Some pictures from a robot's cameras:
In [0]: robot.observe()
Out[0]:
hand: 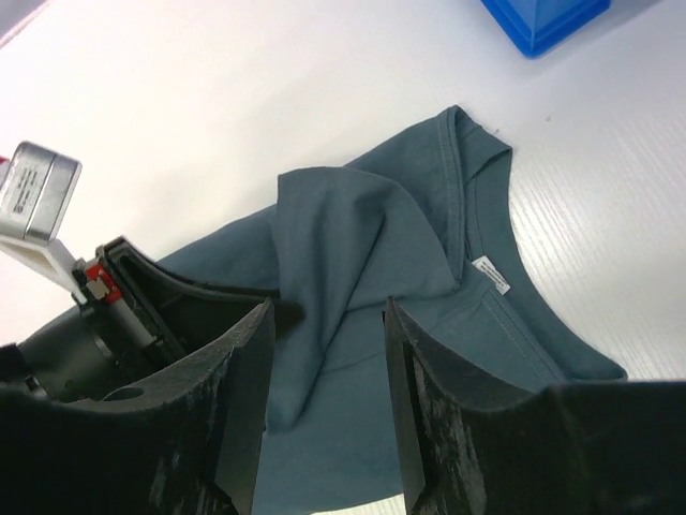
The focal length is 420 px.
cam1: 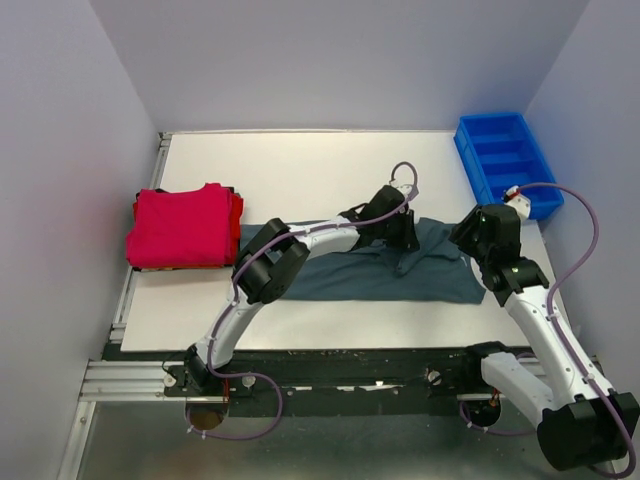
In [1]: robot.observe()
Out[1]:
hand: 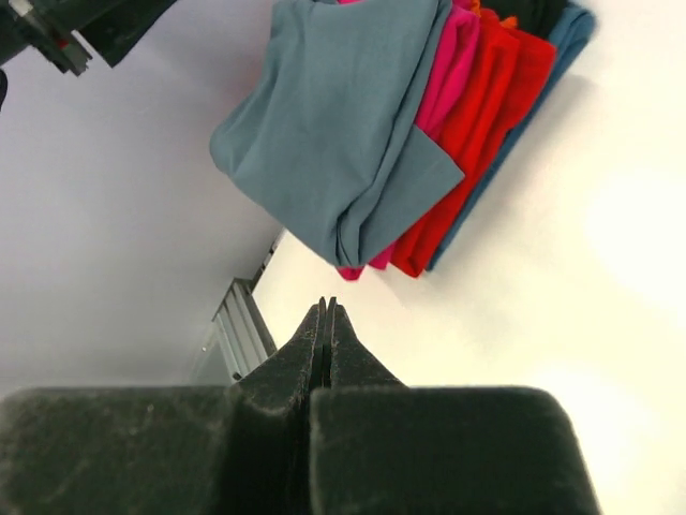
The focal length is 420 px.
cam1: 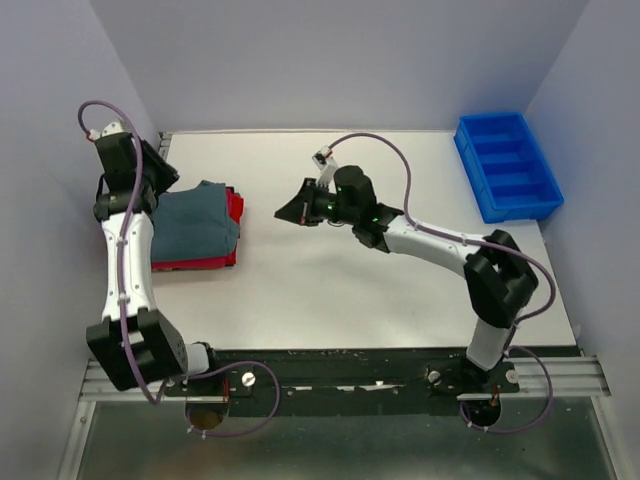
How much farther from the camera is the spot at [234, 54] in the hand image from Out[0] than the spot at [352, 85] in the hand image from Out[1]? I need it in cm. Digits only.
6.6
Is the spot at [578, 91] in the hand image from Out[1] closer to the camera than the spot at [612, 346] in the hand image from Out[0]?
no
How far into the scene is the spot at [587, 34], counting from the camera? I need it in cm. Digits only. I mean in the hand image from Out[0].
27.5
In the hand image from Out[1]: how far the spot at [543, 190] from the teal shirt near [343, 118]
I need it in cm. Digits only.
15.8
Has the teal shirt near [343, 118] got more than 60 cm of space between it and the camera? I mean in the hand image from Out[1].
no
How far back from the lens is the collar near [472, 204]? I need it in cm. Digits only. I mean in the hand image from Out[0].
28.8
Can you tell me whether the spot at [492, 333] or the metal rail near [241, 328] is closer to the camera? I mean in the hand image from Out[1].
spot at [492, 333]
